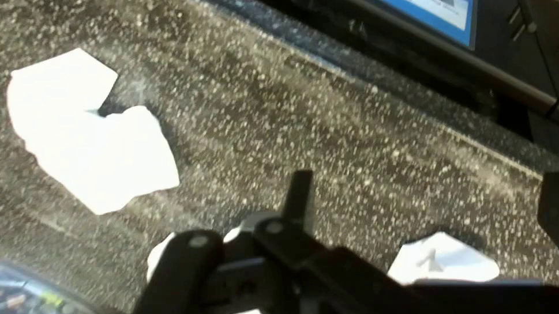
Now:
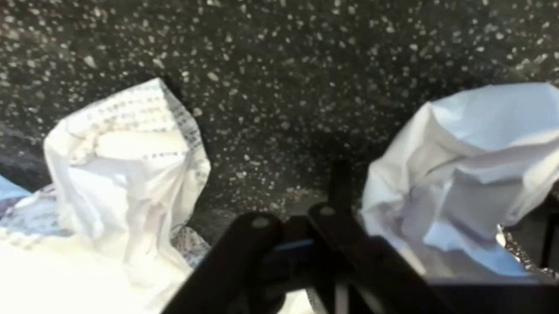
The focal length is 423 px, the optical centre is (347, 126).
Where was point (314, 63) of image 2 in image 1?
[346, 219]
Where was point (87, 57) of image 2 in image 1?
[243, 201]
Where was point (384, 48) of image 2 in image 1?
[379, 219]
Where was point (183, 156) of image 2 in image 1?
hidden
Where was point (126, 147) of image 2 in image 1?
hidden
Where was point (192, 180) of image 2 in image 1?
hidden
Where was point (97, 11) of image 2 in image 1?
[253, 185]
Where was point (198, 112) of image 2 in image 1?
hidden
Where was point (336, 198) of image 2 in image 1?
on the gripper
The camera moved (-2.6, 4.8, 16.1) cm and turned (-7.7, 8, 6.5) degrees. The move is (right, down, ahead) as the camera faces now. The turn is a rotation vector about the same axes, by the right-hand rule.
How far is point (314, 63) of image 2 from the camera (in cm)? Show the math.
Match in image 1: (346, 219)
Lens distortion: small
With the camera's turn undone = (346, 219) rotated by (7.7, -8, -6.5) degrees = (294, 164)
Disparity in y = 164 - 63 = 101 px
Pixels from centre = 164 - 126 = 38 px
Depth = (focal length * move down - pixels from centre * move ahead) / disparity = (423 * 4.8 - 38 * 16.1) / 101 = (2030.4 - 611.8) / 101 = 1418.6 / 101 = 14.0 cm
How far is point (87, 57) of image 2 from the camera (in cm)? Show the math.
Match in image 1: (243, 201)
Lens distortion: small
With the camera's turn undone = (243, 201) rotated by (7.7, -8, -6.5) degrees = (186, 160)
Disparity in y = 160 - 57 = 103 px
Pixels from centre = 160 - 126 = 34 px
Depth = (focal length * move down - pixels from centre * move ahead) / disparity = (423 * 4.8 - 34 * 16.1) / 103 = (2030.4 - 547.4) / 103 = 1483 / 103 = 14.4 cm
